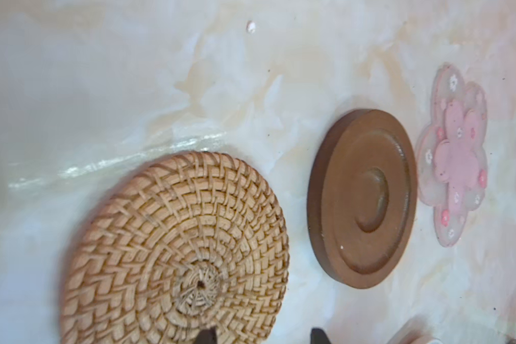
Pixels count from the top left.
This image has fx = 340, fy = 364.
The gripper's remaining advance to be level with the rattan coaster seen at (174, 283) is 0.04 meters.
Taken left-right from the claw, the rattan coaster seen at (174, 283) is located 0.04 meters to the left.
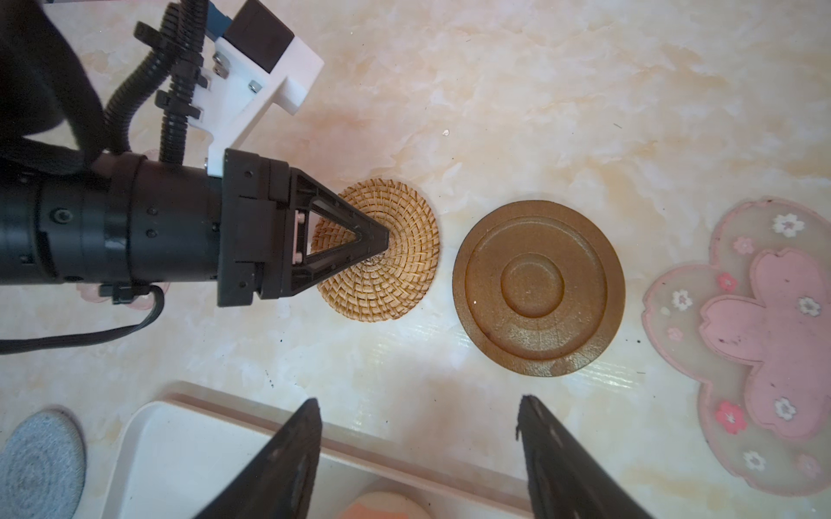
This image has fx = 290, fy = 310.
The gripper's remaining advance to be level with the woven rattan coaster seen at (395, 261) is 0.13 meters.
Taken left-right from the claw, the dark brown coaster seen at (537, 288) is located 0.08 meters to the right.
